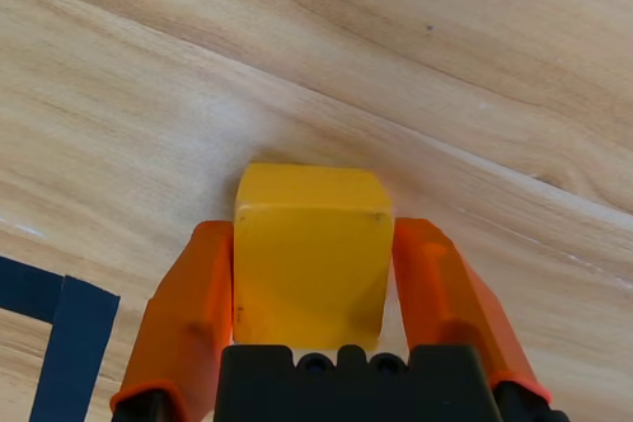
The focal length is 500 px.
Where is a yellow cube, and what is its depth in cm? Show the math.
Pixel: (313, 224)
Edges: (234, 253), (389, 260)
Size in pixels = sqrt((389 - 234)^2 + (260 - 253)^2) = 155 px
True size: about 4.0 cm
Depth = focal length * true size / size in pixels = 500 * 4.0 / 155 = 12.9 cm
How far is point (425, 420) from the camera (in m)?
0.070
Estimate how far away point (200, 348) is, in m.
0.099
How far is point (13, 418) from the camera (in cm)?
18.8
